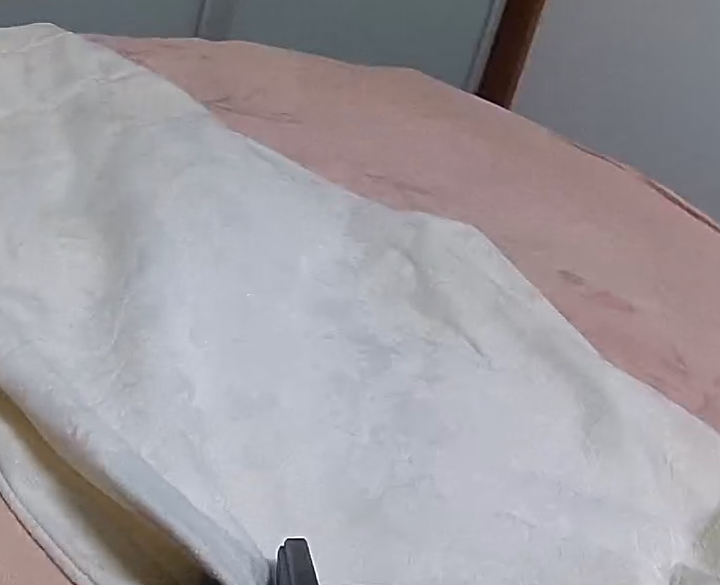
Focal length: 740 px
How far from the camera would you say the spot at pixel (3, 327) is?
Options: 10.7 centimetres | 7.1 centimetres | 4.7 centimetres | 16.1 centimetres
16.1 centimetres
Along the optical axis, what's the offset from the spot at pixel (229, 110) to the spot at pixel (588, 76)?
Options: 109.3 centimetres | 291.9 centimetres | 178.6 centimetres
109.3 centimetres
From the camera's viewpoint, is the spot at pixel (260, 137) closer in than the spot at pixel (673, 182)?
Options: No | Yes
Yes
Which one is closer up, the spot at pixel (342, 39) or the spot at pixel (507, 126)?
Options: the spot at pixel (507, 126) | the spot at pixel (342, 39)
the spot at pixel (507, 126)
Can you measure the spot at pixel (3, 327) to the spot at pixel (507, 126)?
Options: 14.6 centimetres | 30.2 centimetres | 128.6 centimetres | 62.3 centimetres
62.3 centimetres
